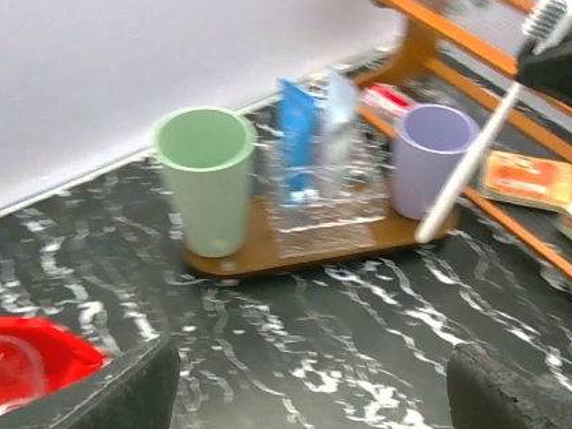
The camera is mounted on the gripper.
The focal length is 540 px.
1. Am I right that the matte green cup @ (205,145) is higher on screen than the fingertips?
Yes.
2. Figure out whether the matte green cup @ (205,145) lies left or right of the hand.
Left.
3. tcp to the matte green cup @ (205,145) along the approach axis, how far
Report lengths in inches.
Around 13.6 in.
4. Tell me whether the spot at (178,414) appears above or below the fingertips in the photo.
Below.
